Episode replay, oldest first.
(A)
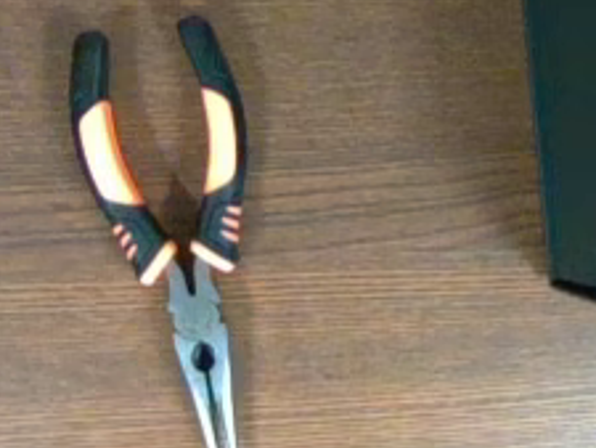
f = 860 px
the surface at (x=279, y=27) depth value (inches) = 12.9
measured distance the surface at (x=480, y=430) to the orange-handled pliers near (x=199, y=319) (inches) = 4.7
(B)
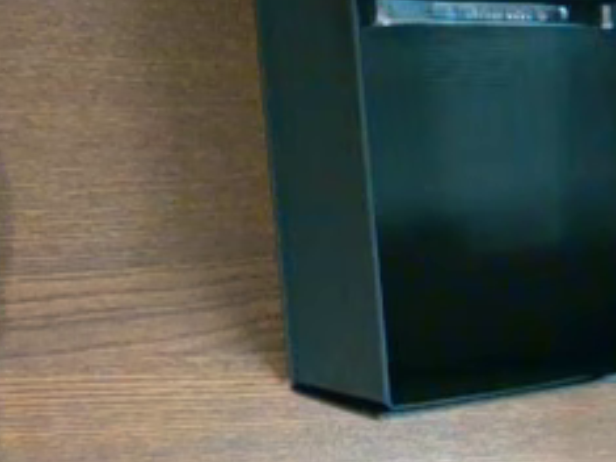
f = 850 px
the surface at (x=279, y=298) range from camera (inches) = 13.7
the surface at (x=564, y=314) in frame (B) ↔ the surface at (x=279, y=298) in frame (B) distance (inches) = 5.1
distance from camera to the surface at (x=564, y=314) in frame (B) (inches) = 15.4
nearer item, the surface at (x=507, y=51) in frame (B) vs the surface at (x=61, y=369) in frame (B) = surface at (x=61, y=369) in frame (B)
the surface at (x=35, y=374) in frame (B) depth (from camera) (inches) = 12.2
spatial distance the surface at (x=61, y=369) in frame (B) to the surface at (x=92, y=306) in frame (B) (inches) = 1.1
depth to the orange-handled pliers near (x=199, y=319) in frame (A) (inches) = 12.4
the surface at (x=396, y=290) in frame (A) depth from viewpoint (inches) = 13.1
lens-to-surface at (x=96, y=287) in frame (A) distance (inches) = 12.9
